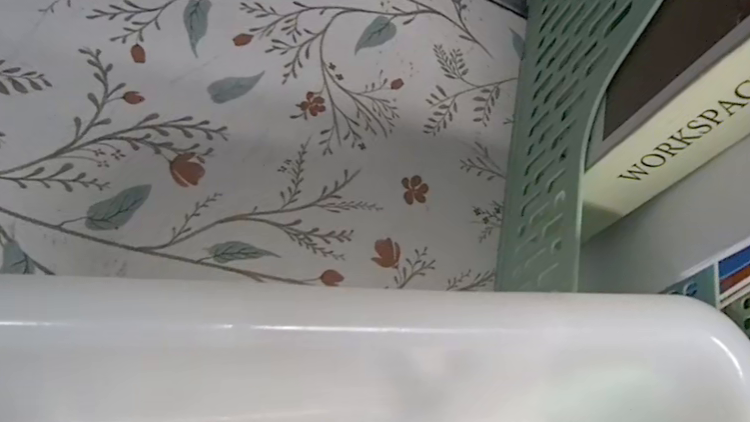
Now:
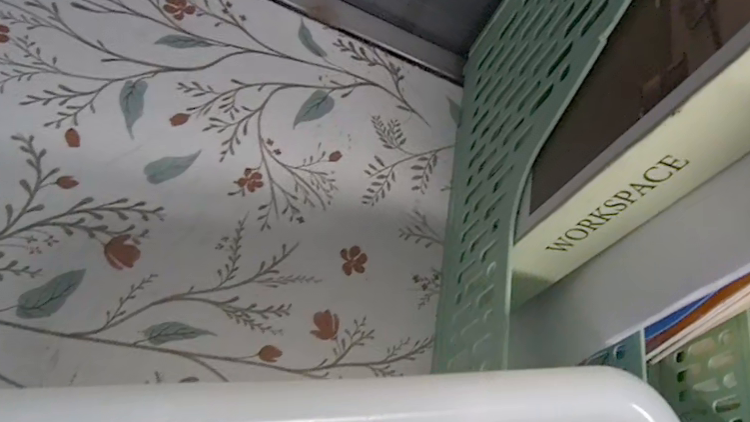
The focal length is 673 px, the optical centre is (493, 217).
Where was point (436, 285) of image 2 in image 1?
[498, 219]
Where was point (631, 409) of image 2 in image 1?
[710, 342]
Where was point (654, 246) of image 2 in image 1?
[739, 172]
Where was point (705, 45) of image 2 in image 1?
out of view
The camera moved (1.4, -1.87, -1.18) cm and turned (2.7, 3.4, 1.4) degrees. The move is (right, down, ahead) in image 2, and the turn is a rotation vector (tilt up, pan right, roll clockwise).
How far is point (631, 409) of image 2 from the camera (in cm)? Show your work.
Match in image 1: (710, 342)
Lens distortion: small, but non-square pixels can throw off triangulation
Depth by eye ≈ 28.6 cm
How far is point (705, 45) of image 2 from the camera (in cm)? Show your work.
Match in image 1: out of view, so can't triangulate
Depth by eye ≈ 23.0 cm
